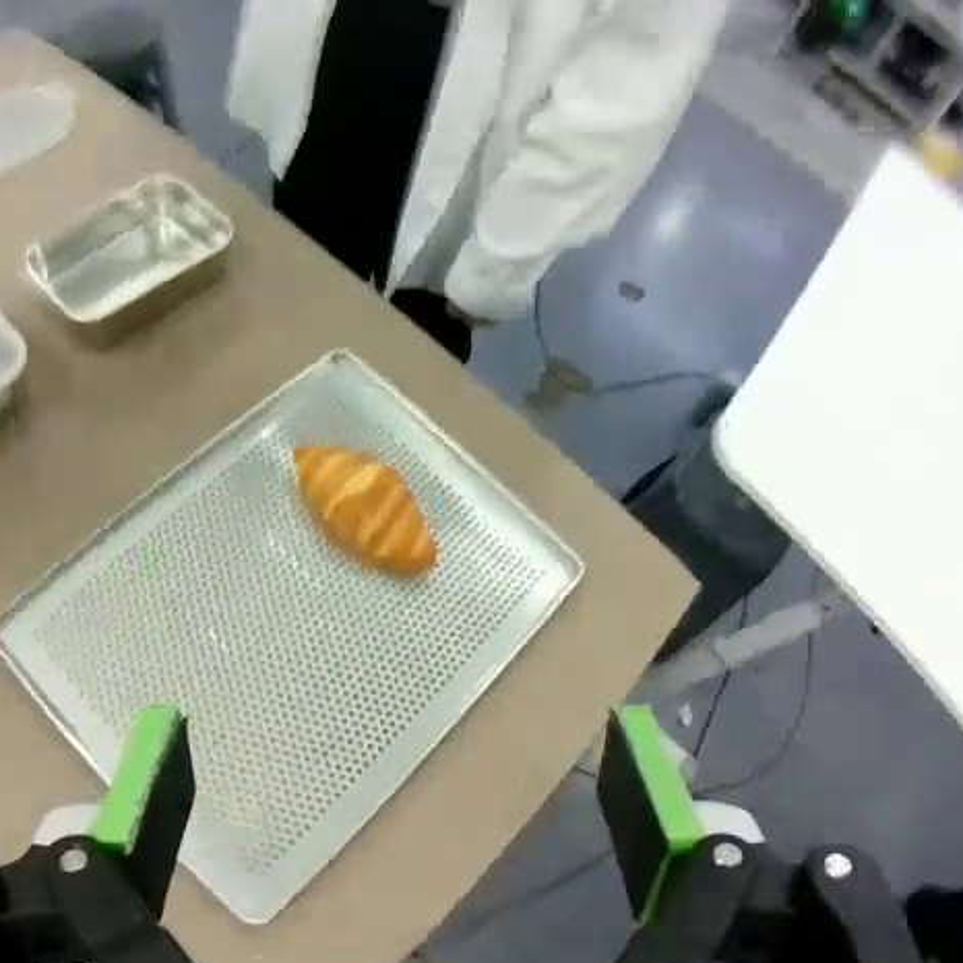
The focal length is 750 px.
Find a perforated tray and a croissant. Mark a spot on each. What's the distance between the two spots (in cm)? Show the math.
Perforated tray: at (319, 670), depth ≈ 56.7 cm
Croissant: at (356, 494), depth ≈ 58.2 cm
Gap across the image ≈ 13.9 cm
Depth gap = 58.2 - 56.7 = 1.5 cm
Distance = √(gap across the image² + depth gap²) = √(13.9² + 1.5²) = 14.0 cm
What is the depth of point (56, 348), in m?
0.637
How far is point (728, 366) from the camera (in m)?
2.079
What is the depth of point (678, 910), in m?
0.079
